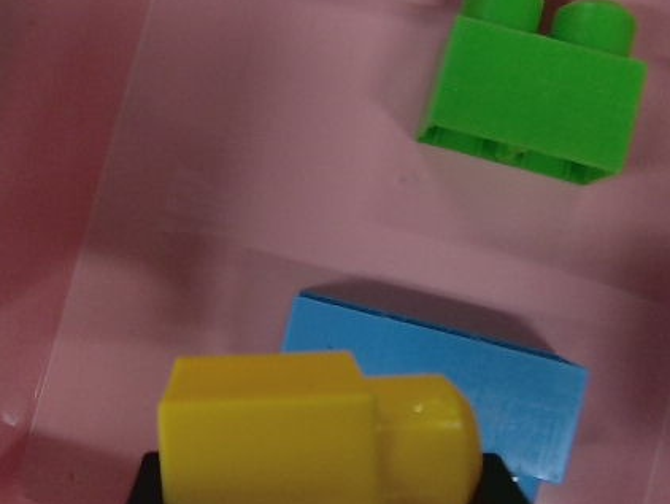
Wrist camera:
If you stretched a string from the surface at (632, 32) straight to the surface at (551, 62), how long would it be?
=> About 3.3cm.
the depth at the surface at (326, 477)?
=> About 12.6cm.
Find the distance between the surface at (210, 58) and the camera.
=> About 27.5cm.
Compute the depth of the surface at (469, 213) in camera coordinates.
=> About 27.4cm.
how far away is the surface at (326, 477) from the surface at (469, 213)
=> About 16.4cm.
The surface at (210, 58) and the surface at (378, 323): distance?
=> About 12.0cm.
